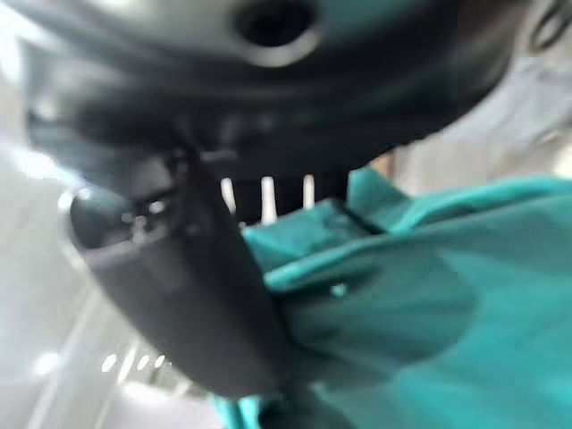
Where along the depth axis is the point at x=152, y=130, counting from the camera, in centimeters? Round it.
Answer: Roughly 6 cm
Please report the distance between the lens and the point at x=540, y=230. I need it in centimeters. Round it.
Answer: Roughly 9 cm
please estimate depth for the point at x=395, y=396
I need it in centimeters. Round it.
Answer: Roughly 9 cm
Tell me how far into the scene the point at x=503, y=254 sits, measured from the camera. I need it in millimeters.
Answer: Roughly 89 mm
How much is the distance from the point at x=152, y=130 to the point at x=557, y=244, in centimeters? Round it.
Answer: Roughly 12 cm
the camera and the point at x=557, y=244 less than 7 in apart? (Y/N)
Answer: Y
